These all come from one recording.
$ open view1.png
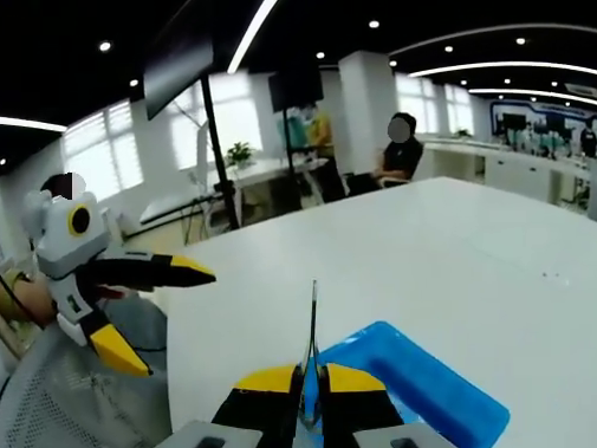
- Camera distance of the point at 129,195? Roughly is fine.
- Around 3.4 metres
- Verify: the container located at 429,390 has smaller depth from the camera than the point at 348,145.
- Yes
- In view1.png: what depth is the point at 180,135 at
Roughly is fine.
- Around 3.6 metres
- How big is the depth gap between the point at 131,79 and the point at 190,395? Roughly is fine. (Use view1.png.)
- Around 2.5 metres
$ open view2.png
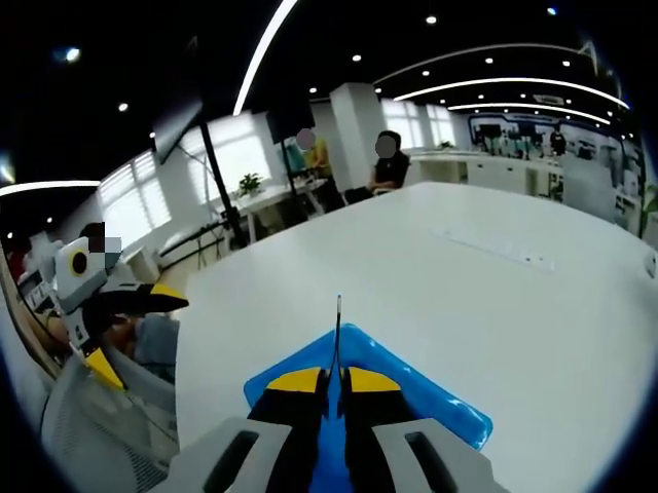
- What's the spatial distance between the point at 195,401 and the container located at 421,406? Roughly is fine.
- Around 0.3 metres
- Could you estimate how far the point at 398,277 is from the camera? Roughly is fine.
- Around 0.4 metres
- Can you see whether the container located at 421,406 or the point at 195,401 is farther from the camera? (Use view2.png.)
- The point at 195,401
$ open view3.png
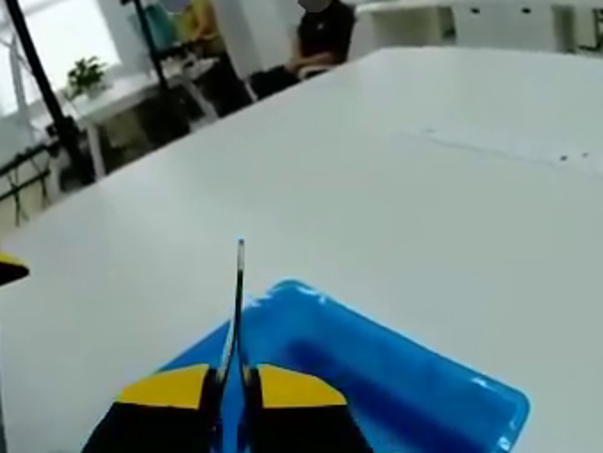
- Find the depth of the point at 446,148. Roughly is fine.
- Around 0.5 metres
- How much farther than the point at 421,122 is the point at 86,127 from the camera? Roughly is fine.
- Around 1.2 metres
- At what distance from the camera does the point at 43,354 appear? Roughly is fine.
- Around 0.3 metres
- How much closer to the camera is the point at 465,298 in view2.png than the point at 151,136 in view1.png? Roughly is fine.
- 3.1 metres
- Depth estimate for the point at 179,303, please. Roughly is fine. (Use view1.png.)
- Around 0.4 metres
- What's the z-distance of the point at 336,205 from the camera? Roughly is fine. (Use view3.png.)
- Around 0.4 metres
